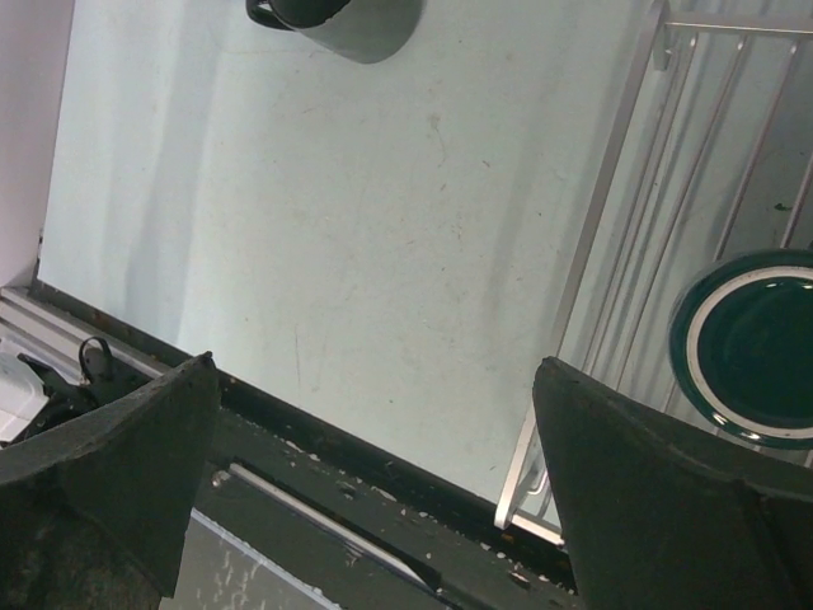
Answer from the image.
Were the teal cup dragged directly toward the gripper, would it drift right or left in this view?
left
Going sideways from the left border of the picture to the rack bars, would the path cross the teal cup's horizontal position?
no
Suppose a robot drags the rack bars a little to the right. Relative to the image, is that away from the centre or toward the centre?
away from the centre
Which of the teal cup or the rack bars would a ball rolled straight from the camera at constant speed take longer to hit, if aimed at each in turn?
the rack bars
